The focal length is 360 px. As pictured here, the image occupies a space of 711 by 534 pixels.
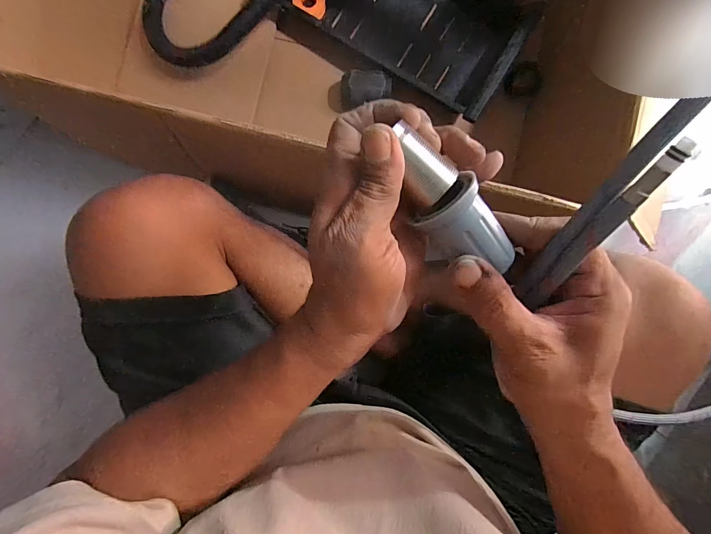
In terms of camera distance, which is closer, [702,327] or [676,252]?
[702,327]

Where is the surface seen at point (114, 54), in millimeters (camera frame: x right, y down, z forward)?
(-382, -336, 554)

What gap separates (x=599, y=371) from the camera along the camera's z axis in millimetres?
213

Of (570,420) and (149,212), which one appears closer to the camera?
(570,420)

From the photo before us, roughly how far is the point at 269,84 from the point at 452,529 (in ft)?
2.02

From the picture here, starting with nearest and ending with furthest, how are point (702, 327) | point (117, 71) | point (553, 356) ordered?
point (553, 356) → point (702, 327) → point (117, 71)

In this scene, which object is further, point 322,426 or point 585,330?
point 322,426

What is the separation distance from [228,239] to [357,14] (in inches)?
18.68

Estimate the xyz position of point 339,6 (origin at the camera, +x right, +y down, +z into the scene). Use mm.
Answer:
(-28, -430, 587)

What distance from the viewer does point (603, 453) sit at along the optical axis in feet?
0.74

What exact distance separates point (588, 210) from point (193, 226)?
1.010 feet

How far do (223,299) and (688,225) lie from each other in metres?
0.74

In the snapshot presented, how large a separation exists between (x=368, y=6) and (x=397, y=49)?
0.295 ft

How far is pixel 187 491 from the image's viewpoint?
0.24 metres

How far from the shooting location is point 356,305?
0.654ft

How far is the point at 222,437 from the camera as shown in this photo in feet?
0.78

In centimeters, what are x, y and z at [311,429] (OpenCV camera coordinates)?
(-4.1, 14.7, 33.3)

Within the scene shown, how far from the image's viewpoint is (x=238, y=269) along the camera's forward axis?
358mm

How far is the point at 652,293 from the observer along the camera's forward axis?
37.7cm

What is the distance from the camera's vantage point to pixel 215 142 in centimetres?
46.3

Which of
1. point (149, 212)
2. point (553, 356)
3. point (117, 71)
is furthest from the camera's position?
point (117, 71)

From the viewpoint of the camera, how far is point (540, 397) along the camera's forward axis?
0.22 m

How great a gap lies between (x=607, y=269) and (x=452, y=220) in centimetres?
9.3
